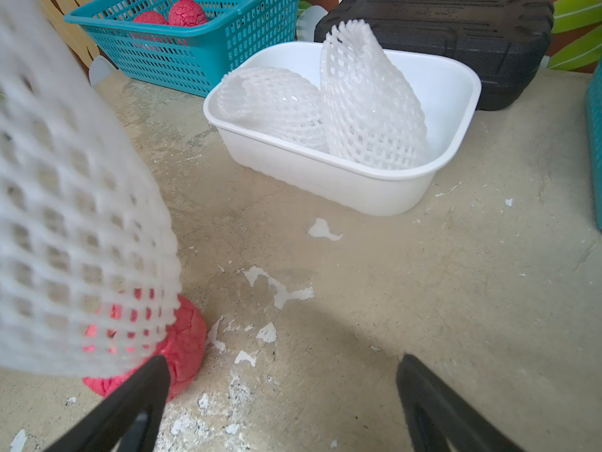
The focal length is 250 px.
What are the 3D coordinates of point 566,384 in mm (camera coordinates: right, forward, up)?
(158, 165, -88)

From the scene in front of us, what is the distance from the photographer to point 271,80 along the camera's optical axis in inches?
7.95

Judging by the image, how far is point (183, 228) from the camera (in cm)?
25.6

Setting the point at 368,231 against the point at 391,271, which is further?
the point at 368,231

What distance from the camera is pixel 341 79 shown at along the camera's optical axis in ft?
0.518

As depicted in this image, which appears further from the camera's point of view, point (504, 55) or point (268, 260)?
point (504, 55)

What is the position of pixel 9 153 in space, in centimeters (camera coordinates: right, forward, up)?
(-7.8, 6.2, 1.8)

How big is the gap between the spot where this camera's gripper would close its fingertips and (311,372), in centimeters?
9.4

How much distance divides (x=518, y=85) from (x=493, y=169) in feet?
0.287

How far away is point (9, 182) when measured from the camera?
63 mm

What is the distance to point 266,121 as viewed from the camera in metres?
0.202

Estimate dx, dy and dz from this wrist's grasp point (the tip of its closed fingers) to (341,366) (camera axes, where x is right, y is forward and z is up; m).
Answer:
(0.035, 0.083, -0.040)

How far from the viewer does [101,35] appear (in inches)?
14.87

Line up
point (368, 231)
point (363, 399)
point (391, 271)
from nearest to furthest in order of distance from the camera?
point (363, 399) < point (391, 271) < point (368, 231)

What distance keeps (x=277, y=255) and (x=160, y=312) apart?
0.382 ft

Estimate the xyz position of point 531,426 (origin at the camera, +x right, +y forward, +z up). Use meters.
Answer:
(0.130, 0.155, -0.106)

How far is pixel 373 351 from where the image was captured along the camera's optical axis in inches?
7.15

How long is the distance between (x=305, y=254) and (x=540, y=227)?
0.626ft

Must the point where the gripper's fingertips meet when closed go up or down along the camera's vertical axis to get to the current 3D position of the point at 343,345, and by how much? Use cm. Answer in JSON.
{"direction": "down", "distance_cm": 2.9}

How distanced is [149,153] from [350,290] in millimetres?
313

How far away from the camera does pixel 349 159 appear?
0.631ft

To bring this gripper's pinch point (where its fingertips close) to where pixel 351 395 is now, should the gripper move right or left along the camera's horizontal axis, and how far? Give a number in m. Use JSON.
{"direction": "right", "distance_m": 0.039}

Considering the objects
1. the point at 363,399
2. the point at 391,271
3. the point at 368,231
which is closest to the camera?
the point at 363,399

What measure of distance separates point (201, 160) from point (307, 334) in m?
0.236

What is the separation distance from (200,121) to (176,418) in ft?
1.100

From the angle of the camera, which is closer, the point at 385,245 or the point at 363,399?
the point at 363,399

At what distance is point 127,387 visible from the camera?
0.233 ft
